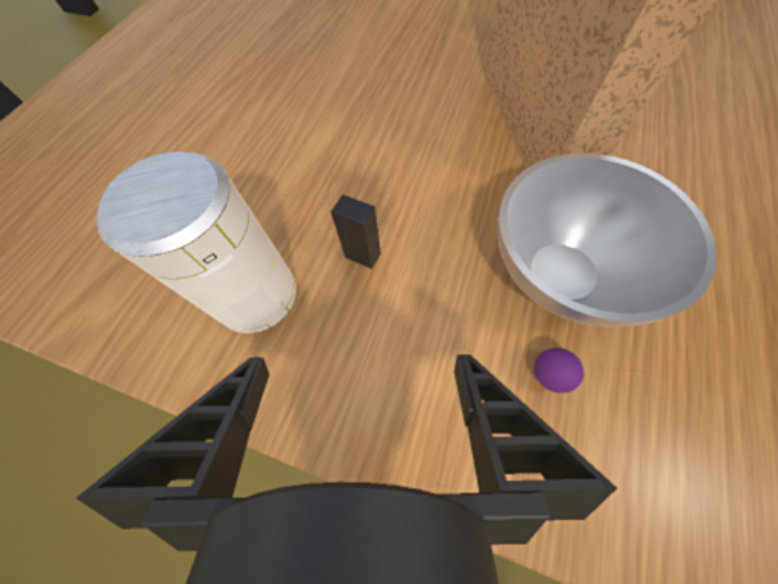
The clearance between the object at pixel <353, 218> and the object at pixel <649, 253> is 84 millimetres.
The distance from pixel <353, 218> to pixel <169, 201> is 105 millimetres.
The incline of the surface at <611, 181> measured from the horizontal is 73 deg.
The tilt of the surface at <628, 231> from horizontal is 54 deg.
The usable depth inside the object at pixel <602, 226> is 58 millimetres.
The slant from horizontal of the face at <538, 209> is 55 deg.
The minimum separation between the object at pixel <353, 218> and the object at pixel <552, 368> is 142 millimetres.
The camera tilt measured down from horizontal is 64 deg.
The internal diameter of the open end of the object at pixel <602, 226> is 120 millimetres.
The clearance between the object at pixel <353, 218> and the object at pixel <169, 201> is 46 millimetres.
